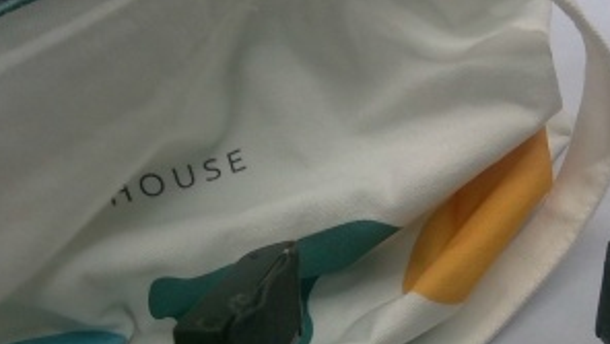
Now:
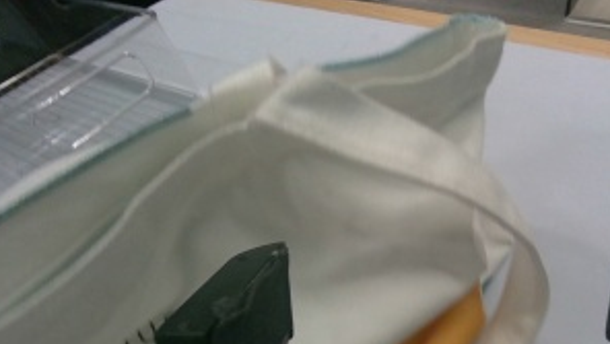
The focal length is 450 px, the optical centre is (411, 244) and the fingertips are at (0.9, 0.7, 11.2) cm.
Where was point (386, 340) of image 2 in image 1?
[453, 174]
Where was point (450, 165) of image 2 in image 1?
out of view
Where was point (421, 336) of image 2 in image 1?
[490, 179]
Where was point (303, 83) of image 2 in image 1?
out of view
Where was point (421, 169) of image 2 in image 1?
out of view
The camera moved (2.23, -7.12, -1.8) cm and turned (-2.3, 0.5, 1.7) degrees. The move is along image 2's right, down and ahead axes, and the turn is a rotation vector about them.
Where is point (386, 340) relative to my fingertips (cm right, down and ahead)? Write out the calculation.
Same point in image 1: (453, 174)
Lens distortion: small
Corrected for the turn = (453, 174) rotated by (2.3, -0.5, -1.7) degrees = (447, 154)
Parallax in y = 154 - 340 = -186 px
Pixels from centre = 154 - 244 = -90 px
Depth = (focal length × move down - pixels from centre × move ahead) / parallax = (450 × (-7.12) - (-90) × (-1.8)) / (-186) = (-3204 - 162) / (-186) = -3366 / (-186) = 18.1 cm
Right of the camera = (x - centre x) × depth / focal length = (386 - 411) × 18.1 / 450 = -1.0 cm
Down from the camera = (y - centre y) × depth / focal length = (340 - 244) × 18.1 / 450 = 3.9 cm
From the fingertips = (right, down, depth) - fingertips = (-1.0, 3.9, 18.1) - (0.9, 0.7, 11.2) = (-1.9, 3.2, 6.9) cm
If I closed now, would that point be between the fingertips? no
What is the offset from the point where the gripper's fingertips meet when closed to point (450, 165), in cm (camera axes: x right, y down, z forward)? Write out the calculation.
Same point in image 1: out of view, so can't triangulate
Estimated depth ≈ 15.9 cm
Right of the camera = (x - centre x) × depth / focal length = (450 - 411) × 15.9 / 450 = 1.4 cm
Down from the camera = (y - centre y) × depth / focal length = (165 - 244) × 15.9 / 450 = -2.8 cm
From the fingertips = (right, down, depth) - fingertips = (1.4, -2.8, 15.9) - (0.9, 0.7, 11.2) = (0.5, -3.5, 4.7) cm
If I closed now, would that point be between the fingertips? no
